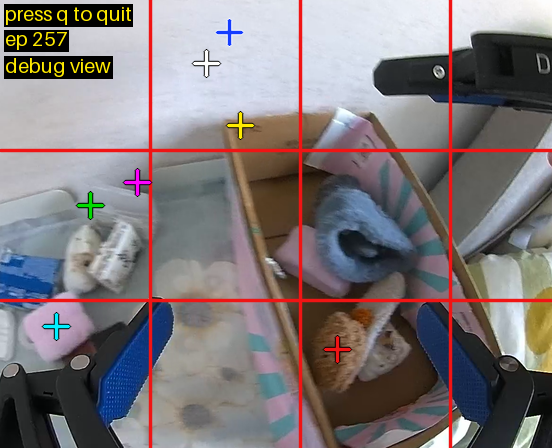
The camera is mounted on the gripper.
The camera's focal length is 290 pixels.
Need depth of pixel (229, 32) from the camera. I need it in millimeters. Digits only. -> 226
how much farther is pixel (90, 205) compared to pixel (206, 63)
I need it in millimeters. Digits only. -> 80
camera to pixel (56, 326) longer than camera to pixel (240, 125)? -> No.
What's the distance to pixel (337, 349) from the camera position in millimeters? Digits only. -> 236
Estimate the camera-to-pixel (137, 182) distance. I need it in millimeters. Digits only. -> 355
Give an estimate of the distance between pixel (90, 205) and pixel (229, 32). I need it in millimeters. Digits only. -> 274
